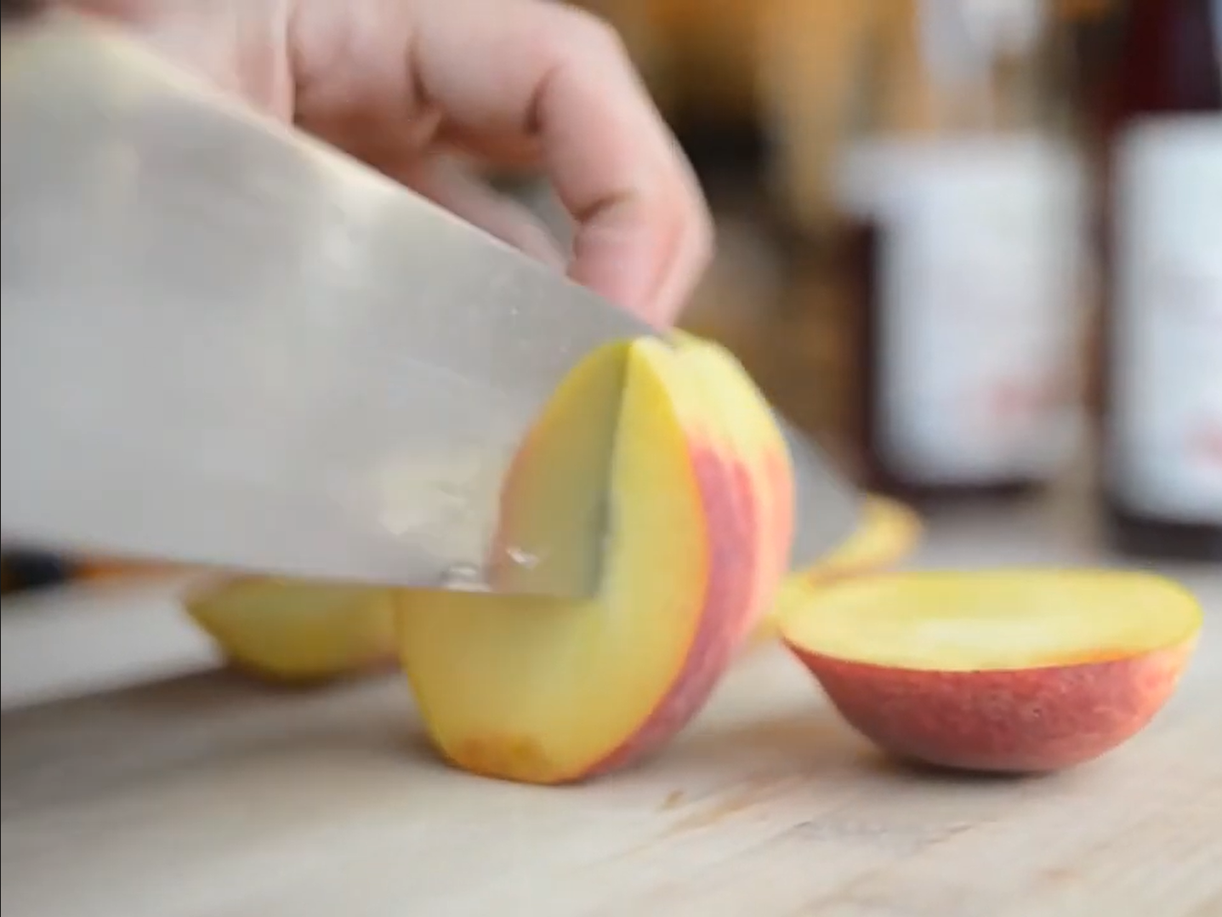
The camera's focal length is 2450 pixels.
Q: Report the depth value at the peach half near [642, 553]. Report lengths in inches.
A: about 17.1 in
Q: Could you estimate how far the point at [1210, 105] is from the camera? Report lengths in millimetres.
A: about 601 mm
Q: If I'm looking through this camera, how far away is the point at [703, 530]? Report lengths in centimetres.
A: about 43.3 cm
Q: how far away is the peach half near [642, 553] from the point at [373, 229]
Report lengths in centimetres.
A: about 7.4 cm
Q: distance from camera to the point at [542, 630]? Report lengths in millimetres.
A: about 442 mm
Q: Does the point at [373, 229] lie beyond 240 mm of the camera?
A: yes
